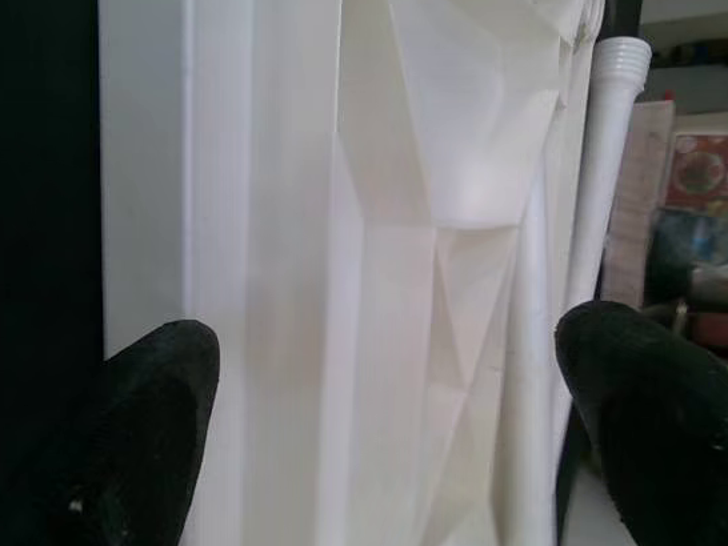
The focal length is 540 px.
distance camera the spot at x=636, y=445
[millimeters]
75

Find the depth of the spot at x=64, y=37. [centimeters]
11.4

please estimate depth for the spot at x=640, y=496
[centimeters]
7.4

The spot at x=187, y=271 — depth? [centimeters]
10.8

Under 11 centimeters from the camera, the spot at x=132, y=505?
yes

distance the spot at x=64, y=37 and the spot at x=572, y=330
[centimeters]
11.9

